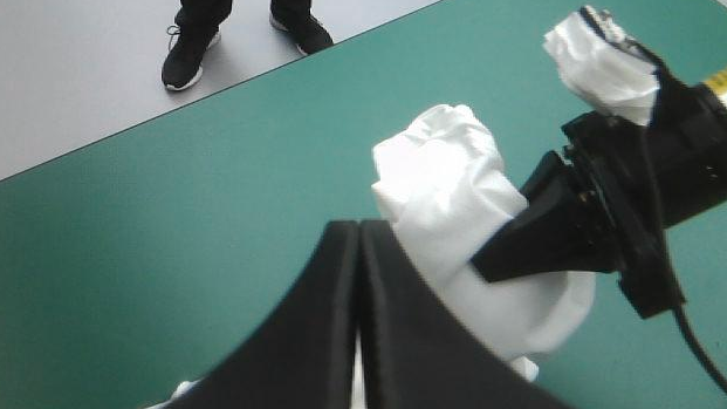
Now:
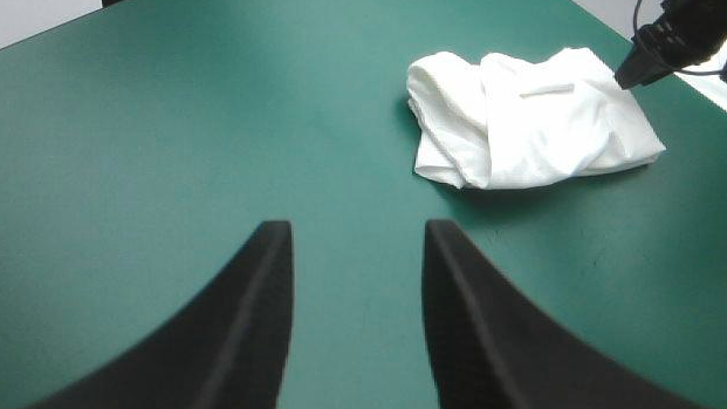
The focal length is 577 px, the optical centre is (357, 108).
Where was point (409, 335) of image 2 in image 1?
out of view
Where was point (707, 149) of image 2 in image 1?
out of view
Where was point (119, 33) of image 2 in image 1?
[318, 83]
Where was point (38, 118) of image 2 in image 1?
[244, 164]
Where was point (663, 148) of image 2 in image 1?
out of view
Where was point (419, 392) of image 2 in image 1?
out of view
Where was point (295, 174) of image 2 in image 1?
hidden
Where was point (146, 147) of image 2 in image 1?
[339, 203]
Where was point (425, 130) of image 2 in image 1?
hidden
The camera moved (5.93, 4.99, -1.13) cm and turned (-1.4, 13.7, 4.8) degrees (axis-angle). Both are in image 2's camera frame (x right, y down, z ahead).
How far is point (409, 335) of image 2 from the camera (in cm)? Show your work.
Same point in image 1: out of view, so can't triangulate
Estimated depth ≈ 50.2 cm
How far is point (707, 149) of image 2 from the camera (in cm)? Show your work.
Same point in image 1: out of view, so can't triangulate
Estimated depth ≈ 69.1 cm
